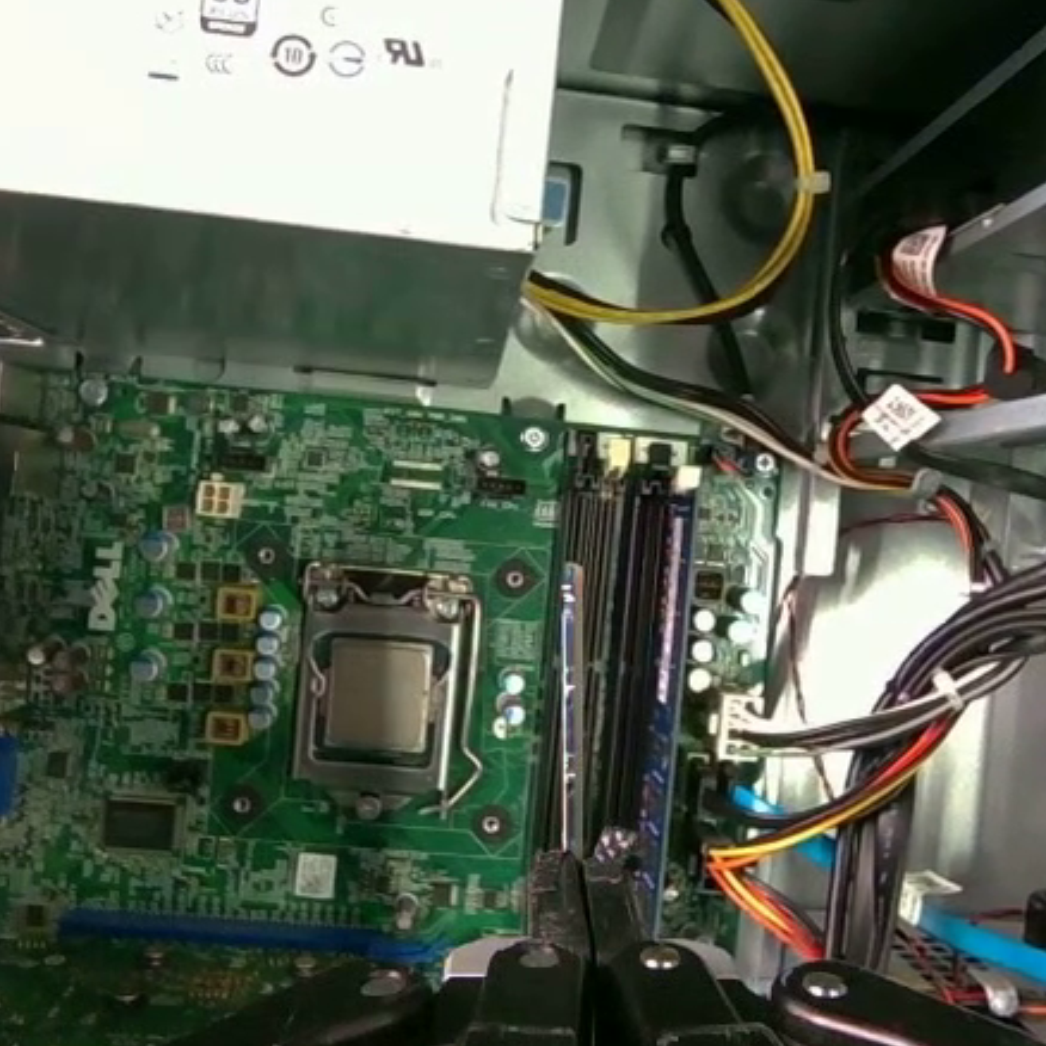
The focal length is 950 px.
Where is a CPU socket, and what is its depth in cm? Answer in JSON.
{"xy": [390, 638], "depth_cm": 28.3}
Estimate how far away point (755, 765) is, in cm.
29.9
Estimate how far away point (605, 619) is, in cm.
28.9
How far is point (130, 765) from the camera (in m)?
0.281
